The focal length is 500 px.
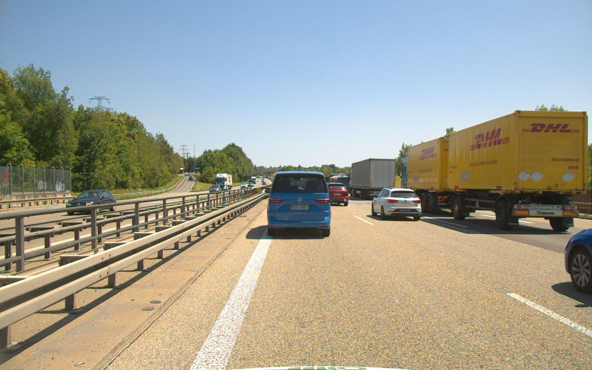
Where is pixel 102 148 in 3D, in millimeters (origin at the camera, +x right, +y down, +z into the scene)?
(-27023, -4331, 67867)

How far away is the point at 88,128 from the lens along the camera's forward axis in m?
67.0

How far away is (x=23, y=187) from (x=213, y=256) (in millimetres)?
41924

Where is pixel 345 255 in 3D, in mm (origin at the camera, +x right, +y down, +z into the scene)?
(983, 1546, 11034)

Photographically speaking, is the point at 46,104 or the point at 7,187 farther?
the point at 46,104

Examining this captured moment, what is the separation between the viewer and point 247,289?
7384 mm

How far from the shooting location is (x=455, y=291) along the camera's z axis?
7.32m

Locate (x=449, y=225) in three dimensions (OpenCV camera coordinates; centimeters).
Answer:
(590, 165, 1976)

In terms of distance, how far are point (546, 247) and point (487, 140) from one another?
24.6 feet

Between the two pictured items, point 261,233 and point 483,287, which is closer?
point 483,287

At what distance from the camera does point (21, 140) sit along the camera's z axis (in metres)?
49.7

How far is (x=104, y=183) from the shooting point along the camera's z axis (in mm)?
73037

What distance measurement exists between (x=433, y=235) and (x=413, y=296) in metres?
9.07

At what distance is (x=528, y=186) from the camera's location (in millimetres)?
17185

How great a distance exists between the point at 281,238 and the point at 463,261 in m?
5.58

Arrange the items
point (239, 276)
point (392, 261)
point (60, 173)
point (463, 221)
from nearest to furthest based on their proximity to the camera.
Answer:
point (239, 276) < point (392, 261) < point (463, 221) < point (60, 173)

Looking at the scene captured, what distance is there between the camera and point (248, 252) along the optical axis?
37.2ft

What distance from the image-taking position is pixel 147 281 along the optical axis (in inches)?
297

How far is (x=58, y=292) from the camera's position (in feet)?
14.7

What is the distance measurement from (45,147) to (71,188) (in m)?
5.50

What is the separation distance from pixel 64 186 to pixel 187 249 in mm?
47820

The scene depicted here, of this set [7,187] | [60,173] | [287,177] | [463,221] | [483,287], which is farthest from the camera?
[60,173]

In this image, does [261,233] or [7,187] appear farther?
[7,187]
